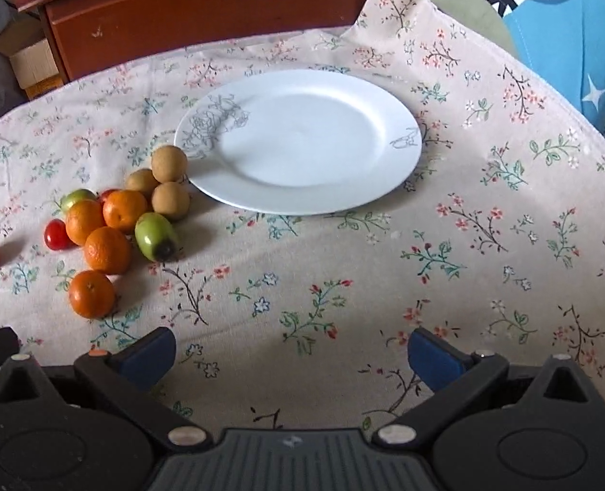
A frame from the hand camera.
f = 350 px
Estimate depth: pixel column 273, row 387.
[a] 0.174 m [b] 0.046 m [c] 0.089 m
a
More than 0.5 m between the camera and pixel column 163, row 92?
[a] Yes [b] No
b
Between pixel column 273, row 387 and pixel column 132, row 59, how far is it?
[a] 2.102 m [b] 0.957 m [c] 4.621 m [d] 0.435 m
d
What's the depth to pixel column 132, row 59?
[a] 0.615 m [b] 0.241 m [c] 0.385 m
c
